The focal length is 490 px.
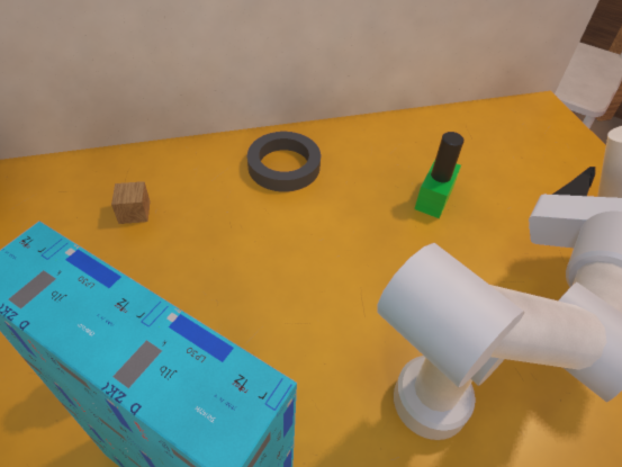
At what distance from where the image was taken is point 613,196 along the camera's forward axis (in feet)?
1.83

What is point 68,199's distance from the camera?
694 mm

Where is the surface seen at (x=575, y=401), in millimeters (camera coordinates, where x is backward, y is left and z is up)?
(-541, -279, -176)

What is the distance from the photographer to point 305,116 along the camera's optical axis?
2.704 feet

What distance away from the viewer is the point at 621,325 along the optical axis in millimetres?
351

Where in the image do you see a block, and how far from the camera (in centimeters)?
[435, 194], 67.2 centimeters

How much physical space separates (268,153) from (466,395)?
1.484 feet

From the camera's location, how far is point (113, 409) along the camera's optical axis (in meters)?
0.24

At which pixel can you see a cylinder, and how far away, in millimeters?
(447,156), 645 millimeters

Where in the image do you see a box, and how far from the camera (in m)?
(149,385), 0.227 m

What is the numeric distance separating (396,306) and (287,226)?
397 mm

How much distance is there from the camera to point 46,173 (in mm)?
726

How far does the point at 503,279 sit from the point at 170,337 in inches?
19.85

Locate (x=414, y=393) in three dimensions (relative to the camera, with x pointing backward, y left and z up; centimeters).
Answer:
(-50.2, -10.2, -15.7)

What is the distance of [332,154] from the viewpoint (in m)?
0.78

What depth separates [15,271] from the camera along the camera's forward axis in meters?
0.26
